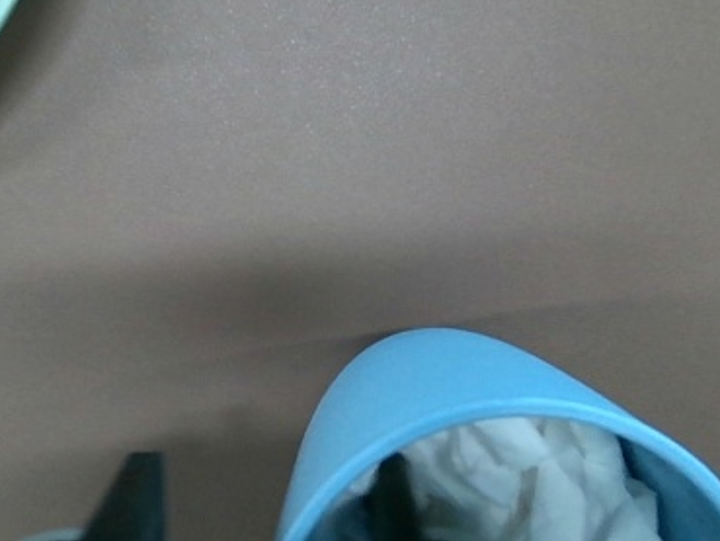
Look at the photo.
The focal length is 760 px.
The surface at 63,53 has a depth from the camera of 20 centimetres.
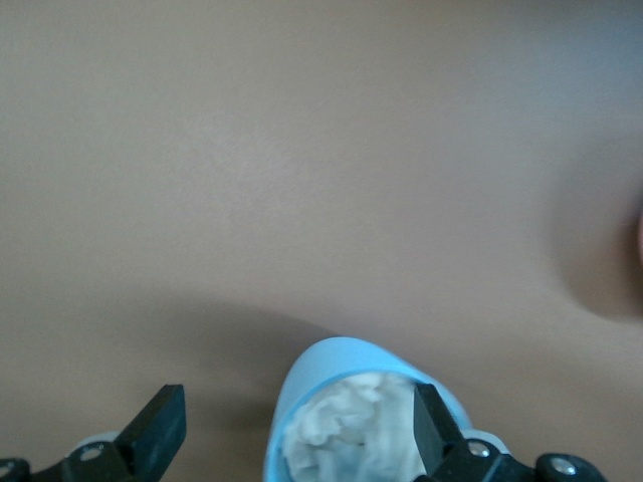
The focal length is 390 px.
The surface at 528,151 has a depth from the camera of 27 centimetres.
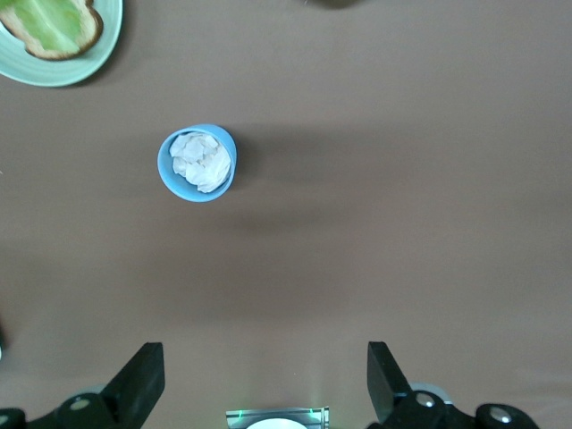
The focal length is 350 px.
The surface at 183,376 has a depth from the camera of 61 centimetres.
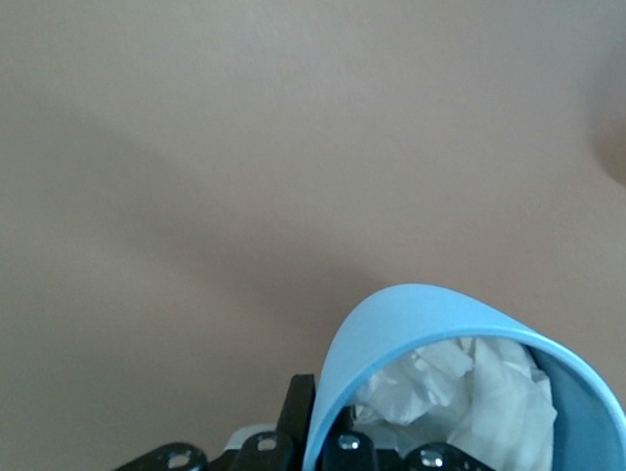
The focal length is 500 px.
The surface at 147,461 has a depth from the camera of 12 centimetres.
